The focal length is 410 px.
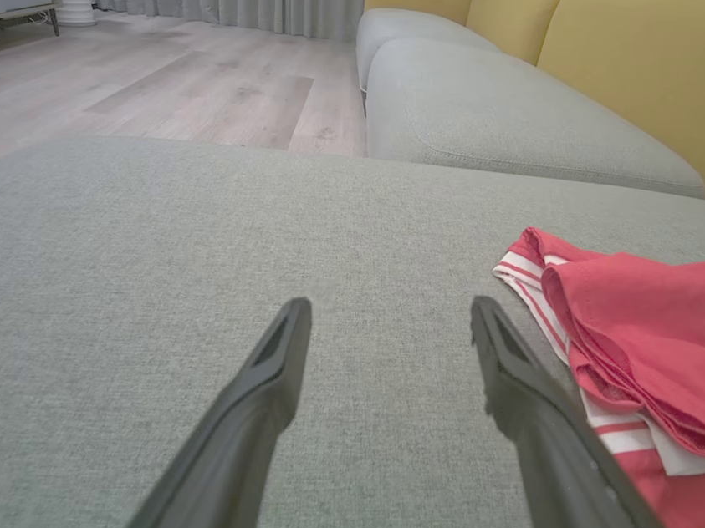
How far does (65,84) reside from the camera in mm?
1699

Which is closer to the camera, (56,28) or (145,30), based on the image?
(56,28)

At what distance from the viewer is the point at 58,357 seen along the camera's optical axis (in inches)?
7.83

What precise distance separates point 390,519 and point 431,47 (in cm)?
132.7

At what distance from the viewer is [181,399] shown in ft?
0.609

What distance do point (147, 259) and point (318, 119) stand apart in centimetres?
156.2

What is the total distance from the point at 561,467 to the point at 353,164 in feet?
1.258

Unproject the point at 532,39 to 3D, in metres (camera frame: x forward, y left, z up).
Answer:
(1.515, -0.688, 0.864)

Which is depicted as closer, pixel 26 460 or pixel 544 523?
pixel 544 523

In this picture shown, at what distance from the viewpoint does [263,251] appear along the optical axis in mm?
271

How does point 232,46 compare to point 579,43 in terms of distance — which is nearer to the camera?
point 579,43

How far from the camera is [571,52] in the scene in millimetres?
1243

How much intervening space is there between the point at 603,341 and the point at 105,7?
4.219m

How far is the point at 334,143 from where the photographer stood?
149.8cm

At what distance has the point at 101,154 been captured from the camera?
392mm

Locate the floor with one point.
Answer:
[104, 84]

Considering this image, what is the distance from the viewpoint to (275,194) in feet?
1.107

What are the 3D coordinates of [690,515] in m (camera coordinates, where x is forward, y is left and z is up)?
(0.145, -0.137, -0.103)
